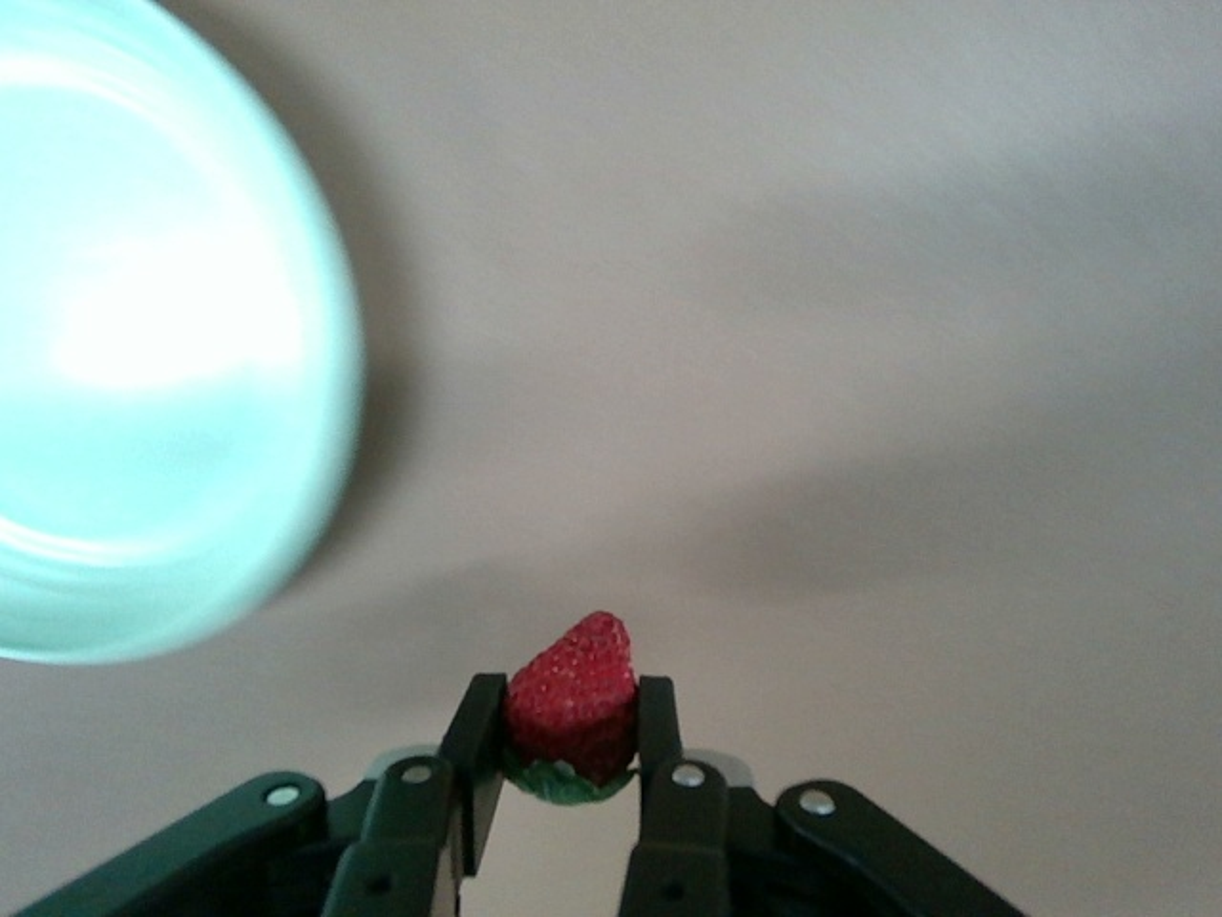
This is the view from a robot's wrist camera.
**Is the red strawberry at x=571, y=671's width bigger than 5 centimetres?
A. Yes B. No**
B

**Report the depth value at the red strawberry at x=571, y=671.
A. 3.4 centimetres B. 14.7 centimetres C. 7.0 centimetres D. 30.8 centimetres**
B

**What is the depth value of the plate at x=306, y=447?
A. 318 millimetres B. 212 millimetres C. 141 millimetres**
B

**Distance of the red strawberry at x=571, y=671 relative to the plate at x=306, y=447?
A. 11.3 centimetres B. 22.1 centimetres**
A

